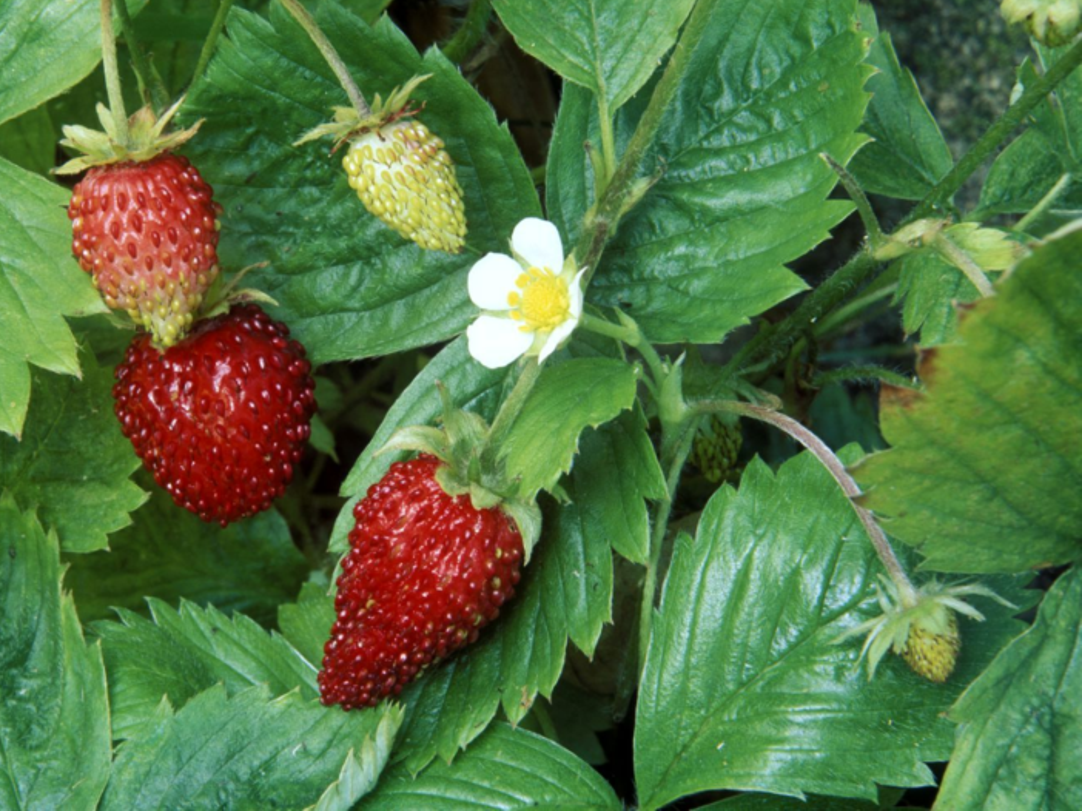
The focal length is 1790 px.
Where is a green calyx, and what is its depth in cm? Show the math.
Pixel: (470, 466)
Opposite edges: (407, 426), (538, 532)
Span in pixels = sqrt((538 - 407)^2 + (532 - 426)^2) = 169 px
Physical span ≈ 1.6 cm
Distance from the camera = focal length * physical span / span in pixels = 1790 * 1.6 / 169 = 16.9 cm
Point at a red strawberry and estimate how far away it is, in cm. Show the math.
Pixel: (413, 585)
Opposite edges: (342, 705), (466, 495)
Span in pixels = sqrt((466 - 342)^2 + (705 - 495)^2) = 244 px
Physical span ≈ 2.3 cm
Distance from the camera = focal length * physical span / span in pixels = 1790 * 2.3 / 244 = 16.9 cm
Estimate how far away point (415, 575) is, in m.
0.168
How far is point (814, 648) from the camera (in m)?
0.173
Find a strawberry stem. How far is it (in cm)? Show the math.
Pixel: (837, 475)
Opposite edges: (740, 401), (916, 600)
Span in pixels = sqrt((916 - 740)^2 + (600 - 401)^2) = 266 px
Physical span ≈ 2.4 cm
Distance from the camera = focal length * physical span / span in pixels = 1790 * 2.4 / 266 = 16.2 cm
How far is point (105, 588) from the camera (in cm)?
21.4
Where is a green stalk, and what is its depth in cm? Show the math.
Pixel: (660, 535)
Opposite edges: (641, 668), (688, 421)
Span in pixels = sqrt((688 - 641)^2 + (668 - 421)^2) = 251 px
Physical span ≈ 2.5 cm
Distance from the camera = focal length * physical span / span in pixels = 1790 * 2.5 / 251 = 17.8 cm
